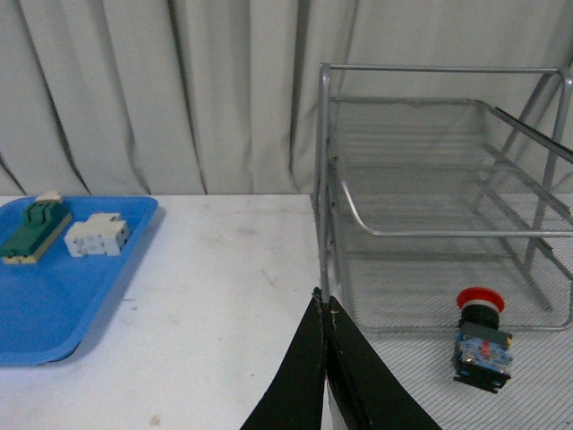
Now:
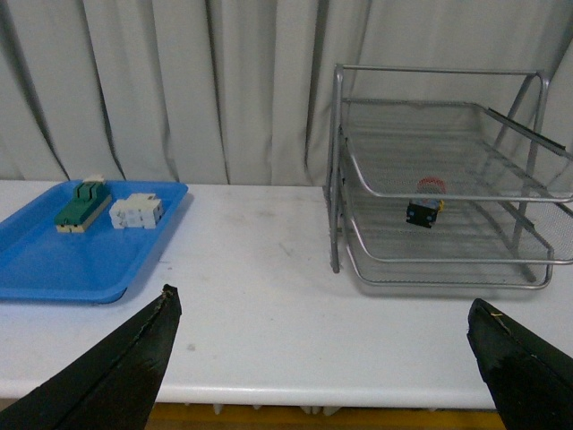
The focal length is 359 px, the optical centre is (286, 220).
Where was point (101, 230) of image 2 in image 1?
[56, 260]
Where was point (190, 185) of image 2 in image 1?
[161, 198]
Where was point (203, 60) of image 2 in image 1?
[167, 57]
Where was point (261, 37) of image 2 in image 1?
[234, 29]
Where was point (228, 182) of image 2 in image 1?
[205, 192]
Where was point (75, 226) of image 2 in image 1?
[25, 256]
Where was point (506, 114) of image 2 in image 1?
[517, 115]
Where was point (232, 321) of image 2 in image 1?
[205, 379]
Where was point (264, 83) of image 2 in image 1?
[240, 83]
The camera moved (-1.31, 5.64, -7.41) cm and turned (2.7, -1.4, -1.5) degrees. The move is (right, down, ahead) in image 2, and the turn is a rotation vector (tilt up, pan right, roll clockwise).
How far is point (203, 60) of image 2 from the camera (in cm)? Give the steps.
Same point in image 1: (167, 57)
Lens distortion: small
Corrected for the turn = (167, 57) rotated by (-2.7, 1.4, 1.5) degrees = (183, 75)
Shift in x = 183 - 203 = -20 px
Pixels from centre = 183 - 286 = -103 px
Depth = (focal length × move right - pixels from centre × move ahead) / shift = (359 × (-1.31) - (-103) × (-7.41)) / (-20) = (-470.29 - 763.23) / (-20) = -1233.52 / (-20) = 61.7 cm
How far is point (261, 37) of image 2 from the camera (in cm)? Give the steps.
Same point in image 1: (234, 29)
Lens distortion: small
Corrected for the turn = (234, 29) rotated by (-2.7, 1.4, 1.5) degrees = (249, 50)
Shift in y = 50 - 37 = 13 px
Pixels from centre = 50 - 220 = -170 px
Depth = (focal length × move down - pixels from centre × move ahead) / shift = (359 × 5.64 - (-170) × (-7.41)) / 13 = (2024.76 - 1259.7) / 13 = 765.06 / 13 = 58.9 cm
